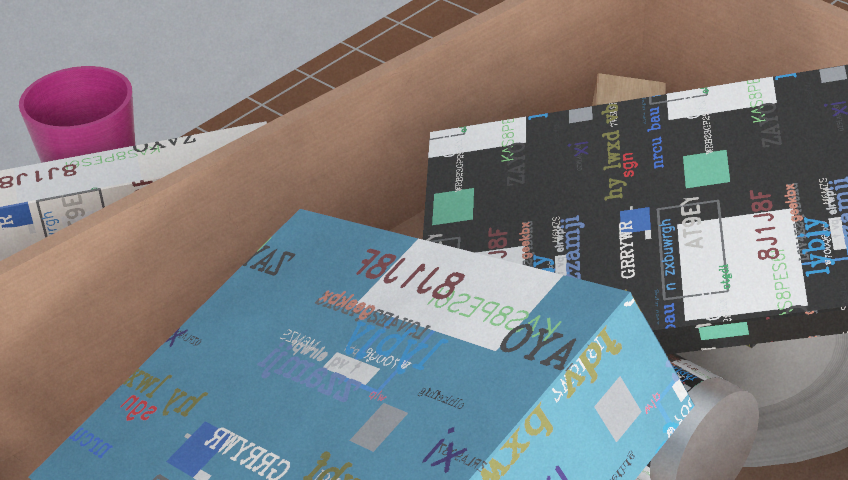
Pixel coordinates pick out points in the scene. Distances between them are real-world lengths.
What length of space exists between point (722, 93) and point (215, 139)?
0.303 meters

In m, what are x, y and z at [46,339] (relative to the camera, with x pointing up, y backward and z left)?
(-0.053, -0.754, 0.200)

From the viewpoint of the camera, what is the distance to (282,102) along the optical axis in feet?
3.395

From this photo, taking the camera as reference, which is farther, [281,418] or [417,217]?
[417,217]

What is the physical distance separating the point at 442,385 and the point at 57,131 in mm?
435

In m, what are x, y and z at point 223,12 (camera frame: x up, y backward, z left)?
(0.370, -2.321, 0.326)

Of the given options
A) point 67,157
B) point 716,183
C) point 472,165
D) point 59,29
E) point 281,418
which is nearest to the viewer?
point 281,418

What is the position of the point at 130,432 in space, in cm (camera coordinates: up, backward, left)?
(-8.0, -59.0, 12.1)

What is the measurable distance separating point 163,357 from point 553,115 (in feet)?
0.899

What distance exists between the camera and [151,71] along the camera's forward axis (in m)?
2.193

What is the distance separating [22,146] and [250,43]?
0.401m

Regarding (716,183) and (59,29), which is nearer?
(716,183)

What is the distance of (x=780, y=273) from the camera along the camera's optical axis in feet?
2.214

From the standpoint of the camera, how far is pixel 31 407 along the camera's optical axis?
2.523 feet

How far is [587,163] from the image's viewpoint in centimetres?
75.5

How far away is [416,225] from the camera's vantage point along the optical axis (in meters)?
0.917

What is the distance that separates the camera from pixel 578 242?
722 millimetres

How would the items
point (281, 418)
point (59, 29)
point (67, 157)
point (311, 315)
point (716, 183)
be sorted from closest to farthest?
point (281, 418) < point (311, 315) < point (716, 183) < point (67, 157) < point (59, 29)

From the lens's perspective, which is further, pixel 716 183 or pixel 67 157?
pixel 67 157

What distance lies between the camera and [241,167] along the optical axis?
0.794 meters

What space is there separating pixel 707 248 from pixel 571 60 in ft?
0.979

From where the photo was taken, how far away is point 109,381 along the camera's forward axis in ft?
2.629

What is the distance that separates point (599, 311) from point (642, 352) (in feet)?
0.075
